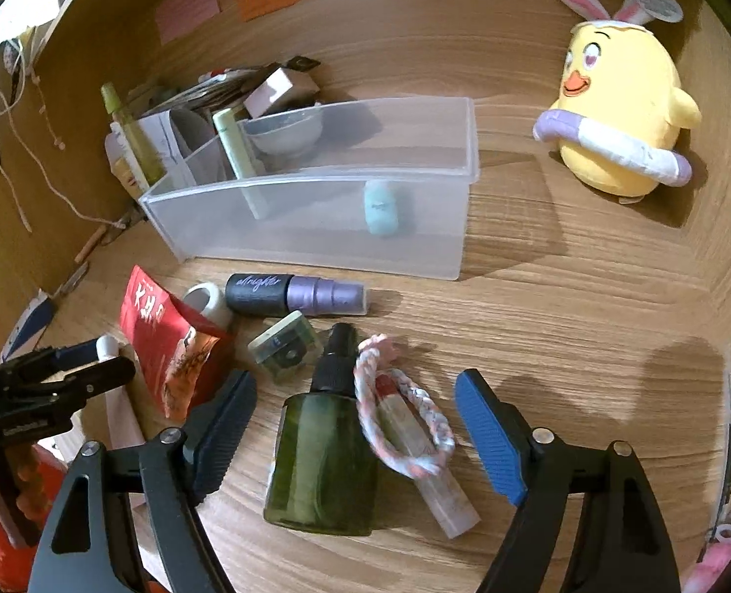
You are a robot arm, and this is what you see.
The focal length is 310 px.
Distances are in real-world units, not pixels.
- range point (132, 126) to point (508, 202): 17.9 inches
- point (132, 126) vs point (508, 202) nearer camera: point (508, 202)
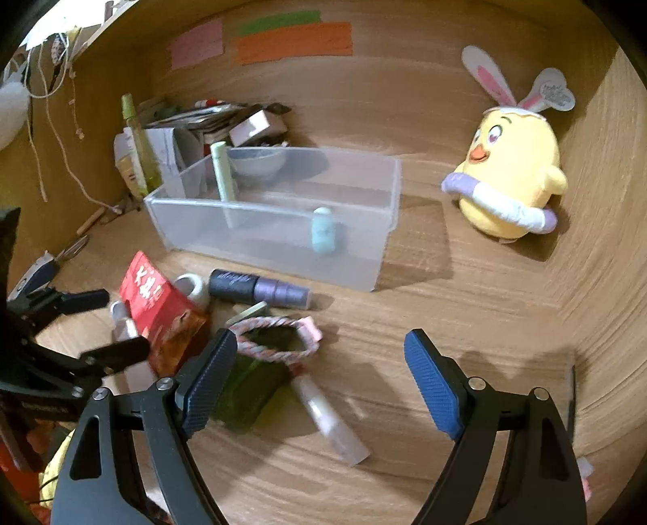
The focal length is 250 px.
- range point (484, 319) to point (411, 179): 11.2 inches
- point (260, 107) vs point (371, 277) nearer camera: point (371, 277)
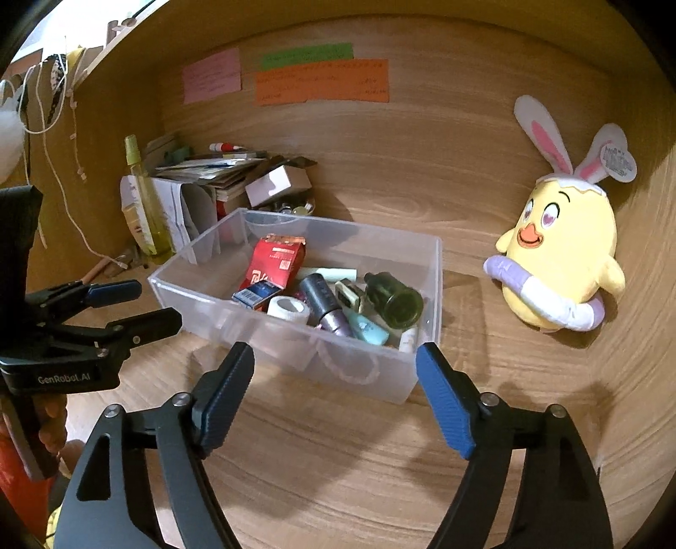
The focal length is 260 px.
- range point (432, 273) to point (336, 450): 7.2 inches
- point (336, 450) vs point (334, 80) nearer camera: point (336, 450)
